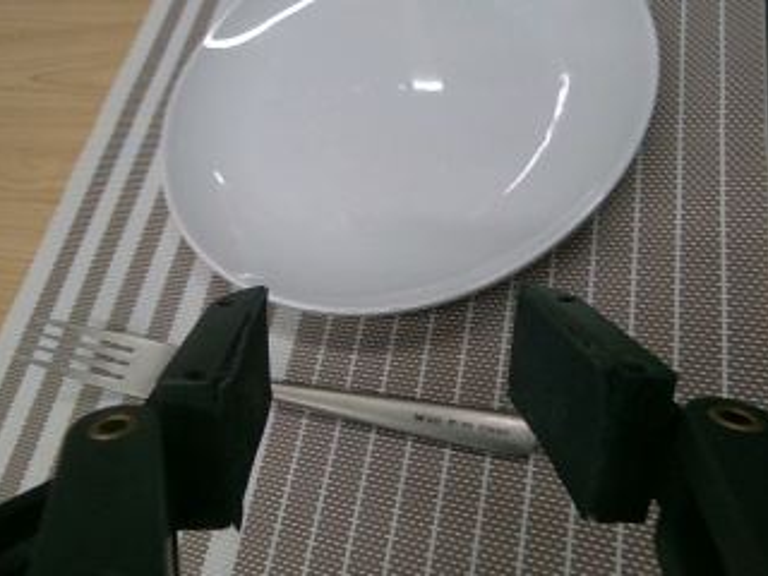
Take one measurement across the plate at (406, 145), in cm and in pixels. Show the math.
Actual size ~ 18.5 cm
Edges: (164, 157), (632, 157)
Apparent size = 632 - 164 = 468 px
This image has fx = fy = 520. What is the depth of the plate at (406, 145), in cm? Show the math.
Distance = focal length * actual size / apparent size = 520 * 18.5 / 468 = 20.6 cm
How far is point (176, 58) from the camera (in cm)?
28.5
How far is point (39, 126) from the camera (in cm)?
29.7
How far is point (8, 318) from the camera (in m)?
0.247
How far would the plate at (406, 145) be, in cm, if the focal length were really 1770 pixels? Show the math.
Distance = focal length * actual size / apparent size = 1770 * 18.5 / 468 = 70.0 cm
